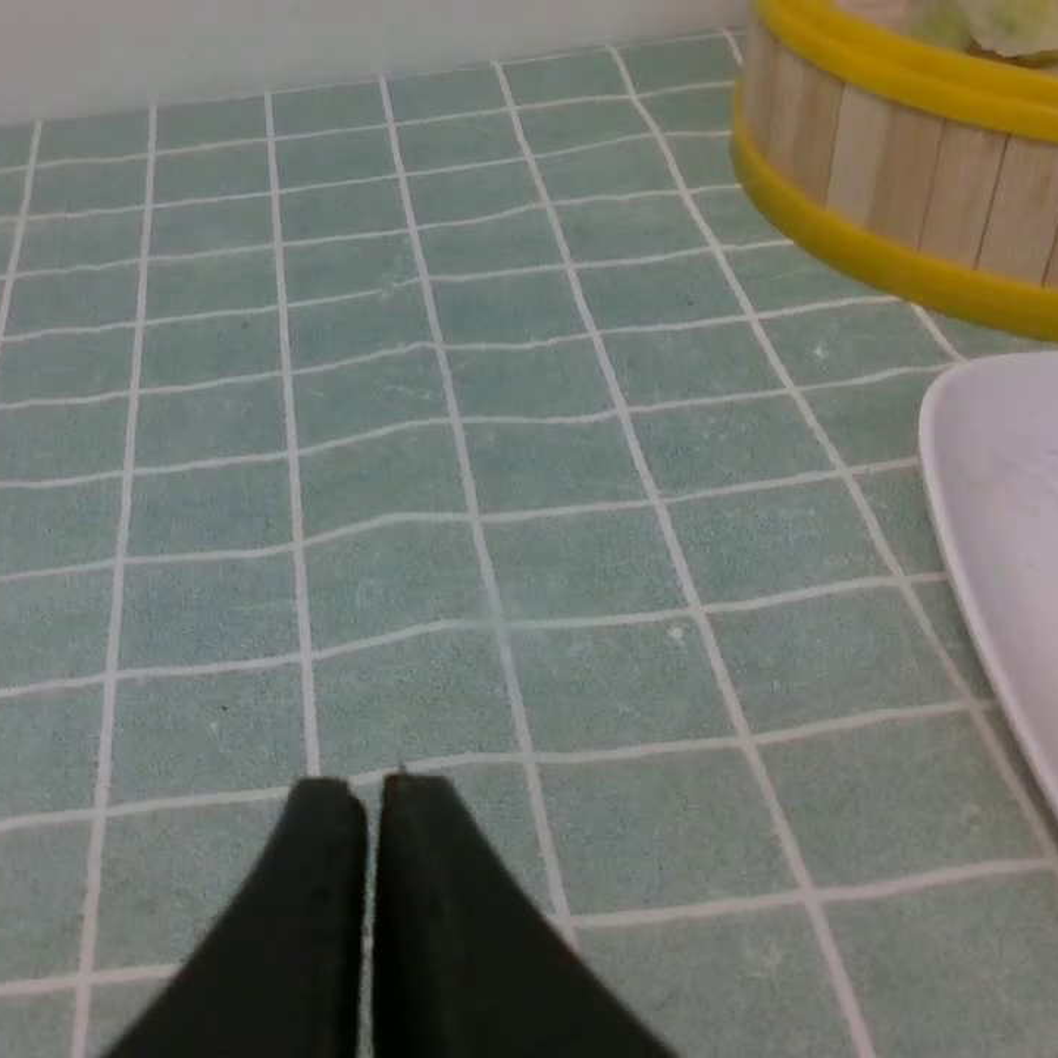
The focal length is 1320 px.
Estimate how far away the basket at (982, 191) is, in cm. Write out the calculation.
True span: about 7.1 cm
Edges: (980, 323), (1035, 69)
Span in pixels = sqrt((1035 - 980)^2 + (323 - 69)^2) = 260 px
Distance = focal length * true span / span in pixels = 1320 * 7.1 / 260 = 36.0 cm
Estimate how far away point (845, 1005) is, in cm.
24.2
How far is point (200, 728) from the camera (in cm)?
30.4
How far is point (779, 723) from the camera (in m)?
0.290
